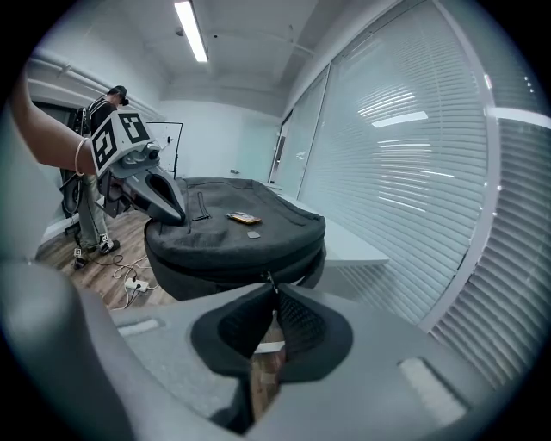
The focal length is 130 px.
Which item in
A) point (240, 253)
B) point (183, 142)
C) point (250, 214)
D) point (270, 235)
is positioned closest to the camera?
point (240, 253)

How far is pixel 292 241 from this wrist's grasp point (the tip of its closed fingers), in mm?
56

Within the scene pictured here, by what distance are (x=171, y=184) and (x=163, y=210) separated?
6.8cm

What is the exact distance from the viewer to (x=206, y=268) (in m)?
0.107

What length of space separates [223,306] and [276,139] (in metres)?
3.398

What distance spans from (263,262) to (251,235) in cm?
8.9

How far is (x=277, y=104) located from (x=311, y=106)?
206.3 centimetres

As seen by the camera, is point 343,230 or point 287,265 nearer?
point 287,265

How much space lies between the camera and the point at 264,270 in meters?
0.132

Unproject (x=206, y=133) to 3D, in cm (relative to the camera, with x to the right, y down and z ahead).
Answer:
(-161.7, -198.6, 248.7)

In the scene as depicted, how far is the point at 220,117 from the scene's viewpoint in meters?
2.427

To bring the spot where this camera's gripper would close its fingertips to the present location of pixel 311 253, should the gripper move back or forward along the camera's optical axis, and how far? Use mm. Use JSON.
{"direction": "forward", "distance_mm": 63}

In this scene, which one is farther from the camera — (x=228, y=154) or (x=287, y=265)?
(x=228, y=154)

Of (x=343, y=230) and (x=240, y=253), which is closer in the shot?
(x=240, y=253)

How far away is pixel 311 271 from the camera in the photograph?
158 mm

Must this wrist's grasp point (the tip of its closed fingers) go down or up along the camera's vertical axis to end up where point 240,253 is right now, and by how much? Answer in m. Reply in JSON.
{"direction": "up", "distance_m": 0.022}

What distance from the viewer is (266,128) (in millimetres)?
2708

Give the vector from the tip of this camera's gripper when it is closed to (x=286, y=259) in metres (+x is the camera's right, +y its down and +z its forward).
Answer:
(0.018, -0.009, 0.034)

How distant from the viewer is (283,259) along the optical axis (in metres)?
0.138

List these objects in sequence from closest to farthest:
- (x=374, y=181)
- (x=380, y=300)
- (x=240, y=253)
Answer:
1. (x=240, y=253)
2. (x=380, y=300)
3. (x=374, y=181)

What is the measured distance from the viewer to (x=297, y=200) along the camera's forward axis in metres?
1.154

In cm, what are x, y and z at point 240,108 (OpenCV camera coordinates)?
(-82.5, -258.1, 244.3)

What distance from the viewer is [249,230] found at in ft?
0.745

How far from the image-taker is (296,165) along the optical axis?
1335 millimetres

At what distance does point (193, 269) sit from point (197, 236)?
0.171 ft

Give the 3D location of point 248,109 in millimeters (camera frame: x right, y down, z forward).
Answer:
(-647, -2570, 2483)

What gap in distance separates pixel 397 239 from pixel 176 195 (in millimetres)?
602
